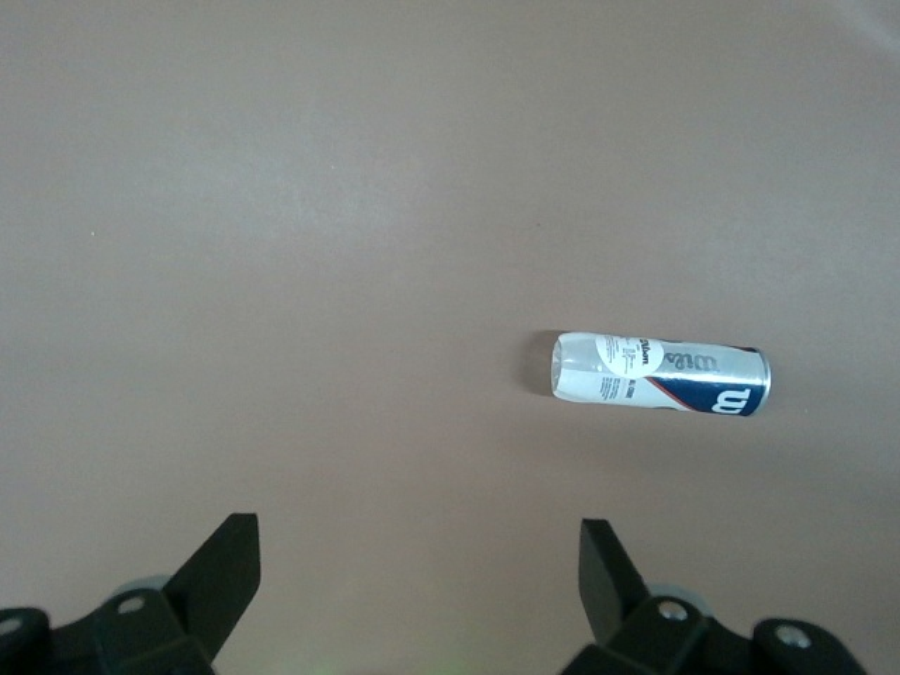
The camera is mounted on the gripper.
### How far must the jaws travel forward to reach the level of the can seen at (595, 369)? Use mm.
389 millimeters from the fingertips.

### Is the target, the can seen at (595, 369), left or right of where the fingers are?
For the can seen at (595, 369), it's right.

